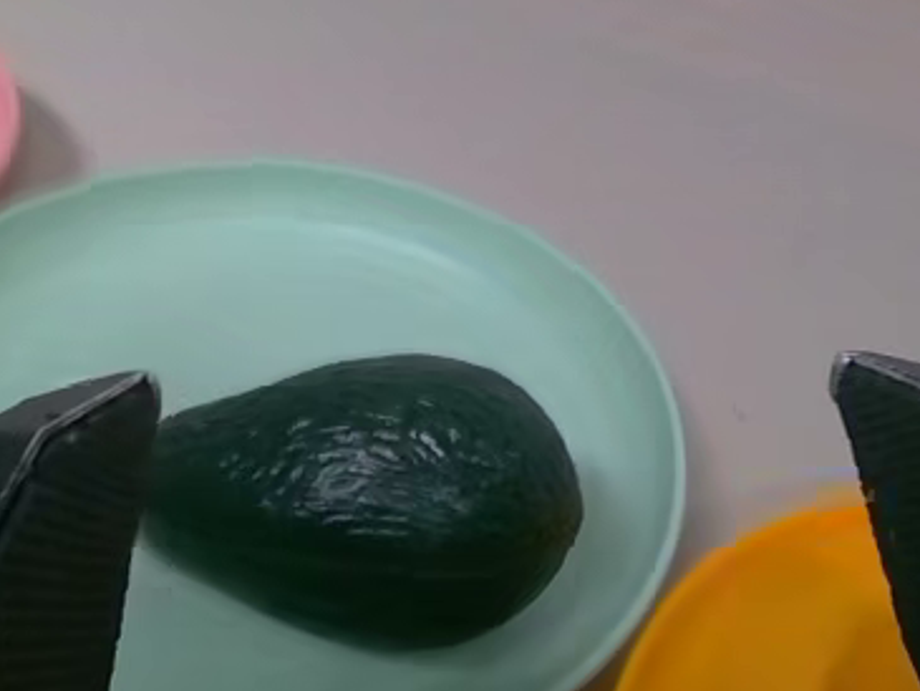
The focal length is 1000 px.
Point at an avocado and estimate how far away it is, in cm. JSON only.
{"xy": [371, 495], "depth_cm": 17.6}
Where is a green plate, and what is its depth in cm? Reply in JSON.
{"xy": [238, 281], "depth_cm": 27.2}
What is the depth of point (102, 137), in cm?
33.4
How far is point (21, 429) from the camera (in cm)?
7.7
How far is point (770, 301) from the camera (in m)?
0.288
